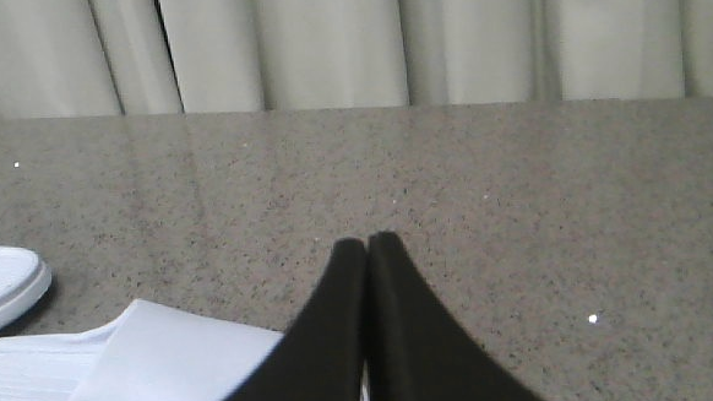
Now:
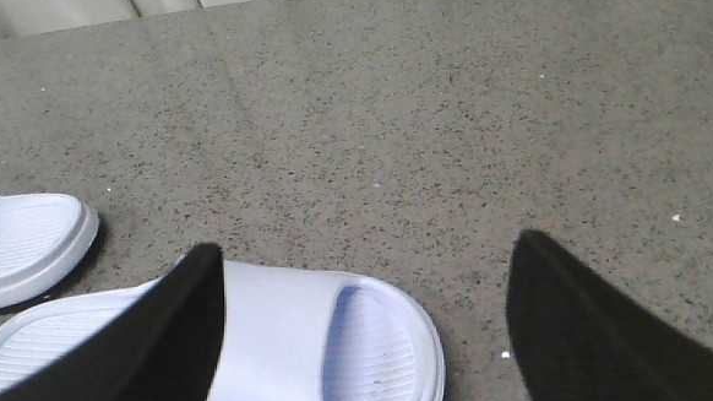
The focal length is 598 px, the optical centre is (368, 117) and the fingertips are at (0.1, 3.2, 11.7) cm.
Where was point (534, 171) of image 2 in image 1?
[471, 271]
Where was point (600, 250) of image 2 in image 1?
[523, 341]
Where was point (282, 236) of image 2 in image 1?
[229, 307]
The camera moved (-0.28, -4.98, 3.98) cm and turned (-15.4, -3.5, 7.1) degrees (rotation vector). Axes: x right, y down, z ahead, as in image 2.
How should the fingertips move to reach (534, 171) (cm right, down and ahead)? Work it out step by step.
In image 1: (471, 271)
Lens distortion: small
With the camera's turn undone = (471, 271) rotated by (15.4, 3.5, -7.1) degrees = (514, 92)
Parallax in y = 92 - 171 = -79 px
Pixels from centre = 92 - 117 = -25 px
Depth = (focal length * move down - pixels from centre * move ahead) / parallax = (598 * (-4.98) - (-25) * 3.98) / (-79) = (-2978.04 - (-99.5)) / (-79) = -2878.54 / (-79) = 36.4 cm
Right of the camera = (x - centre x) * depth / focal length = (534 - 368) * 36.4 / 598 = 10.1 cm
Down from the camera = (y - centre y) * depth / focal length = (171 - 117) * 36.4 / 598 = 3.3 cm
Offset = (right, down, depth) - fingertips = (10.1, 3.3, 36.4) - (0.1, 3.2, 11.7) = (10.0, 0.1, 24.7) cm
Would closing now pinch that exact spot? no
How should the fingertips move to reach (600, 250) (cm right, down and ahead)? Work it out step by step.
In image 1: (523, 341)
Lens distortion: small
With the camera's turn undone = (523, 341) rotated by (15.4, 3.5, -7.1) degrees = (569, 152)
Parallax in y = 152 - 250 = -98 px
Pixels from centre = 152 - 117 = 35 px
Depth = (focal length * move down - pixels from centre * move ahead) / parallax = (598 * (-4.98) - 35 * 3.98) / (-98) = (-2978.04 - 139.3) / (-98) = -3117.34 / (-98) = 31.8 cm
Right of the camera: about 12.2 cm
Down from the camera: about 7.0 cm
Offset = (right, down, depth) - fingertips = (12.2, 7.0, 31.8) - (0.1, 3.2, 11.7) = (12.1, 3.8, 20.1) cm
Would closing now pinch that exact spot? no
